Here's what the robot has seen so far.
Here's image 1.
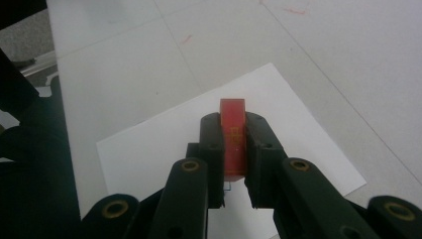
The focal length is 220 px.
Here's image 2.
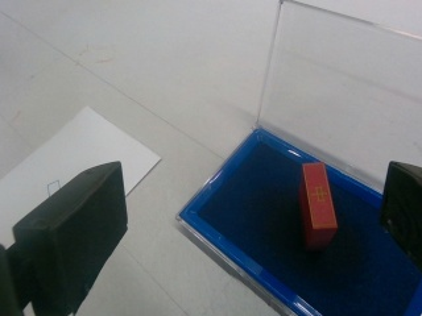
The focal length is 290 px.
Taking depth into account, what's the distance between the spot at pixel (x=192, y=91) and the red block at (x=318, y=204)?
17.0 centimetres
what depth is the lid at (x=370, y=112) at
20.8 centimetres
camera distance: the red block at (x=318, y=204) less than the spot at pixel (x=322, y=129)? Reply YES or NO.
YES
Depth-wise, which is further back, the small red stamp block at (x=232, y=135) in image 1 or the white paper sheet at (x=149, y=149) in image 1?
The white paper sheet
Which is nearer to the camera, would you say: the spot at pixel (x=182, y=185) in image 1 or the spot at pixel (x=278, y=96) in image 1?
The spot at pixel (x=182, y=185) in image 1
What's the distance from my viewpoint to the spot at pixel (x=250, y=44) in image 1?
18.8 centimetres
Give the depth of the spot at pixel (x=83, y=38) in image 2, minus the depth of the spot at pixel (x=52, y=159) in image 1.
12.9 centimetres
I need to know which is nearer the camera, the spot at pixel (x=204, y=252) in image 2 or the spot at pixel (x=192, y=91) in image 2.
The spot at pixel (x=204, y=252) in image 2
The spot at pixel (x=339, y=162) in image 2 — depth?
19.2 centimetres
